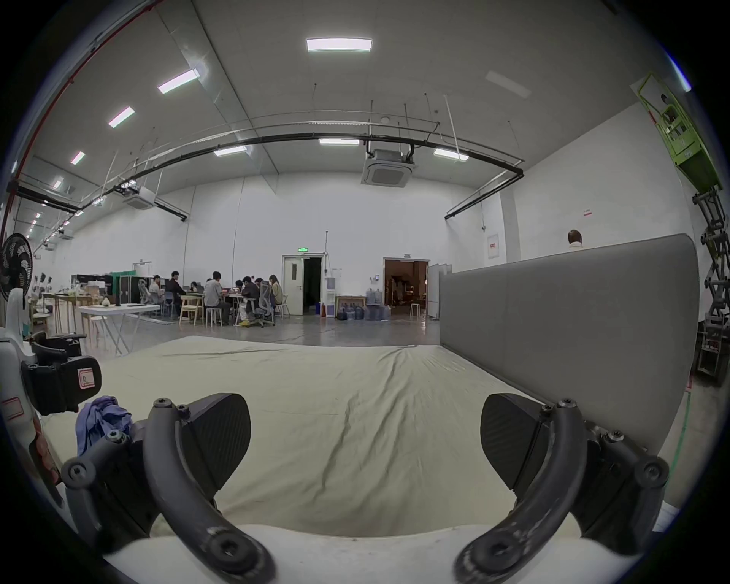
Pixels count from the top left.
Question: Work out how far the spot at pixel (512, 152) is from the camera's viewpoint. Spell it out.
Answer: Four hundred seventy-four centimetres

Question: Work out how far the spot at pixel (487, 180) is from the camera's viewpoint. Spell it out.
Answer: Six hundred ninety-five centimetres

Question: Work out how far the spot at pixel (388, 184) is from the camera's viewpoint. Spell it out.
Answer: Four hundred forty-five centimetres

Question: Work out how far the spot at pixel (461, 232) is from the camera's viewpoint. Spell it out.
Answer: Seven hundred eighty centimetres

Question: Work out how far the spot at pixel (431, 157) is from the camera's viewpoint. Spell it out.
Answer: Six hundred fourteen centimetres

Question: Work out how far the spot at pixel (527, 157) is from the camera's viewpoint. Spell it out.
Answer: Four hundred eighty-four centimetres

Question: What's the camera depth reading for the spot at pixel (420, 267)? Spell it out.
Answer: Eight hundred nine centimetres

